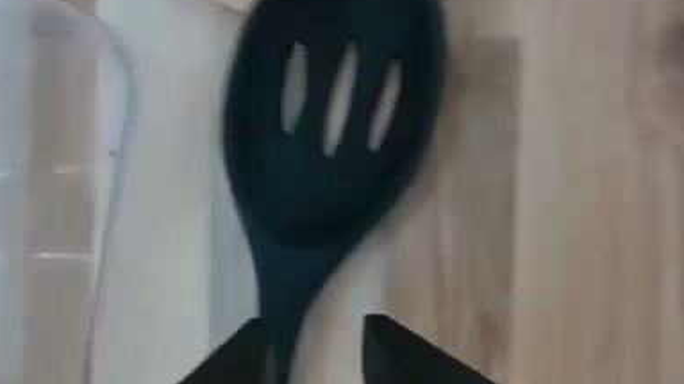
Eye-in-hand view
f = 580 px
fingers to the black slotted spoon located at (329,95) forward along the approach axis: 7 cm
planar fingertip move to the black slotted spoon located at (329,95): 1 cm right, 4 cm up
